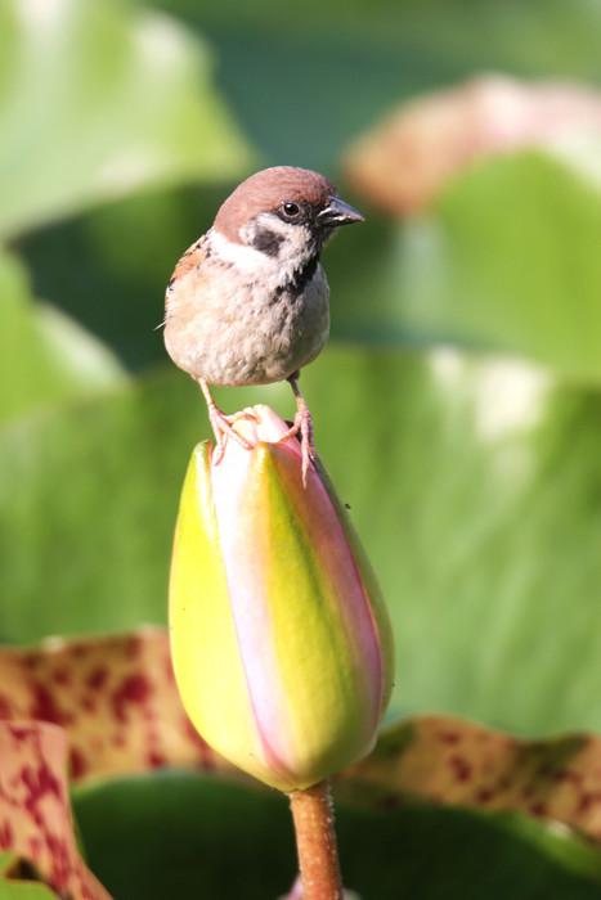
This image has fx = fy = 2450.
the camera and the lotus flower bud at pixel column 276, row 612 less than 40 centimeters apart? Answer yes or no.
no
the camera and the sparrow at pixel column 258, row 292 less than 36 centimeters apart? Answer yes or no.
no
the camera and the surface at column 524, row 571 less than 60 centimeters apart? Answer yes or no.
no
